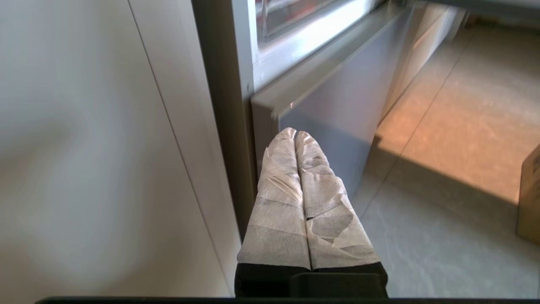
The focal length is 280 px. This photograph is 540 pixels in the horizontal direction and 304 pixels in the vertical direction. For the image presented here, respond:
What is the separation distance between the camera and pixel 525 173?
1.247 metres

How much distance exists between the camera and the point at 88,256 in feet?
1.067

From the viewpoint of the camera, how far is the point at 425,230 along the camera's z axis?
110.1 centimetres

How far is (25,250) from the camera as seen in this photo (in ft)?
0.865

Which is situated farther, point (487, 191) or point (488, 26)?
point (488, 26)

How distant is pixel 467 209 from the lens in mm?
1159

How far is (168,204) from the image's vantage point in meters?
0.393

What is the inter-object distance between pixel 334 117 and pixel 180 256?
38.7 centimetres

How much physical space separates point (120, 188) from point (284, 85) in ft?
0.848

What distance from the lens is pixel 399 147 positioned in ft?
4.680

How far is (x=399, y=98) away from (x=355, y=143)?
1134mm

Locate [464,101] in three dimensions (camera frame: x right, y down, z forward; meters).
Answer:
(1.209, -0.321, 1.679)

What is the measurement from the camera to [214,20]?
32.5 centimetres

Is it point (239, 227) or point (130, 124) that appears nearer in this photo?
point (130, 124)

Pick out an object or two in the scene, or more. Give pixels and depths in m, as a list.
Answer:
- cabinet wall (106,148): 0.281 m

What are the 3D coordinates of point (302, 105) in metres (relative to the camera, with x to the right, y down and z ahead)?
(0.051, -0.072, 0.406)

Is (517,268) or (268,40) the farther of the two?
(517,268)

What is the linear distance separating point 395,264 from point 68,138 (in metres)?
1.085
